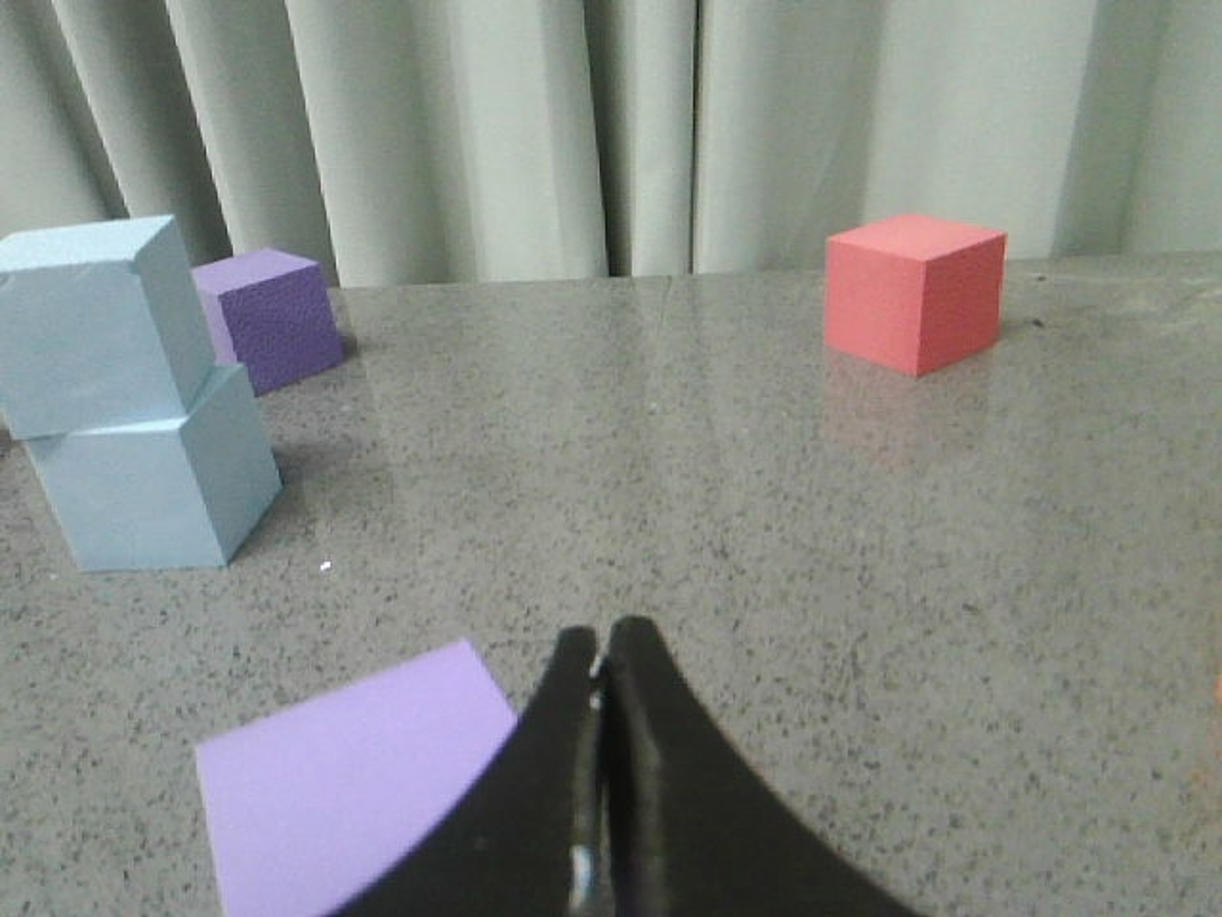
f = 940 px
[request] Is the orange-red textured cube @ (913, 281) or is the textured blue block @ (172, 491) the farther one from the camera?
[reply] the orange-red textured cube
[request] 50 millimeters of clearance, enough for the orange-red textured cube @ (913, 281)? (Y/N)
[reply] N
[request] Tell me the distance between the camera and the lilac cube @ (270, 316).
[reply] 505 millimeters
